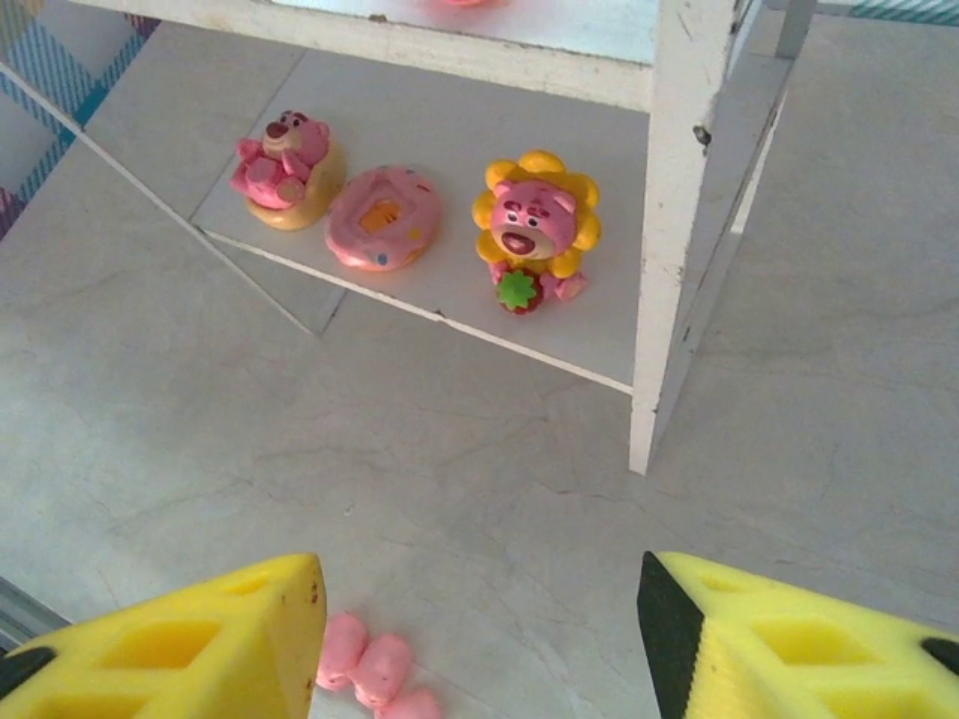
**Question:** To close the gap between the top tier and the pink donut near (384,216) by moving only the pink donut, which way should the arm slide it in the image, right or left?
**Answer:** right

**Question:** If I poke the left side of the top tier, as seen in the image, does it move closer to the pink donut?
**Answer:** no

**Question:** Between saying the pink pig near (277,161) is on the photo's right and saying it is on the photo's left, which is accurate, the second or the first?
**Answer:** the second

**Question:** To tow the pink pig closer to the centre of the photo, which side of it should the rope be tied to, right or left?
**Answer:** right

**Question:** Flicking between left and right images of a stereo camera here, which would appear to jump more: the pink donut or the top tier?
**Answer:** the top tier

